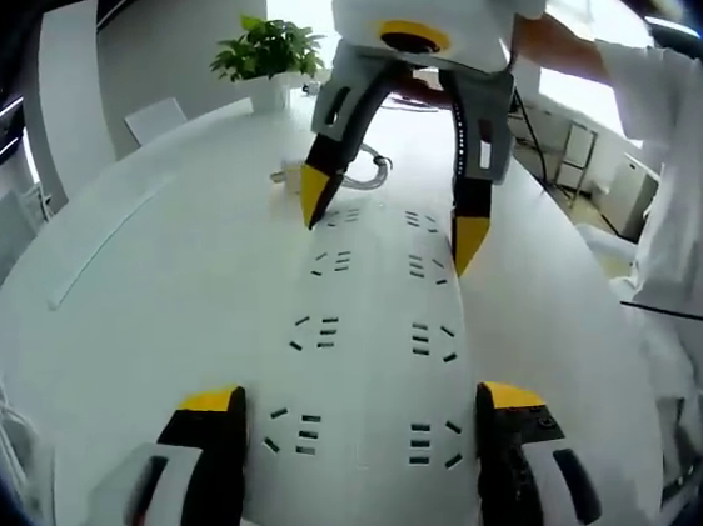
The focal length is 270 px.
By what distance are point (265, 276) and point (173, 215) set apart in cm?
18.4

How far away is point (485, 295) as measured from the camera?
161 millimetres

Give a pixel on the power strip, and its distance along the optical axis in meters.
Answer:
(368, 339), 0.110 meters

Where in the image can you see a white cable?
(368, 174)

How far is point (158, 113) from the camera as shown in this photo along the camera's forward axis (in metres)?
0.940

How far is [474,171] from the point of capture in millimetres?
131

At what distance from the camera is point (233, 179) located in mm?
314

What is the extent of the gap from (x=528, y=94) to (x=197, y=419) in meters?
2.661

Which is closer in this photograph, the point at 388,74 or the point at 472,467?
the point at 472,467

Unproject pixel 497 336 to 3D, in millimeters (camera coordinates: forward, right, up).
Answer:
(137, 87, -44)

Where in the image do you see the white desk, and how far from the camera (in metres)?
[130, 276], 0.185 metres

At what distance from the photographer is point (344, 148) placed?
0.152m

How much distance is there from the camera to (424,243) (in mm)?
159

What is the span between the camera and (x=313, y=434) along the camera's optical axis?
8.1 cm

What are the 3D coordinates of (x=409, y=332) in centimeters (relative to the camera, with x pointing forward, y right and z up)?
(11.3, 2.6, -3.1)

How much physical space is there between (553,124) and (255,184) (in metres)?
2.686

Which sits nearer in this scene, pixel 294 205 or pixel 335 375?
pixel 335 375

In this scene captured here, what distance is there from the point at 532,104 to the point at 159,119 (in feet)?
9.028

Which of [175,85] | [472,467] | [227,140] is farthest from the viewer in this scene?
[175,85]

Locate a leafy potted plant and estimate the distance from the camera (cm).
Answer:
(268, 51), 56.2 cm

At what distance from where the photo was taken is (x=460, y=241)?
15.2 centimetres
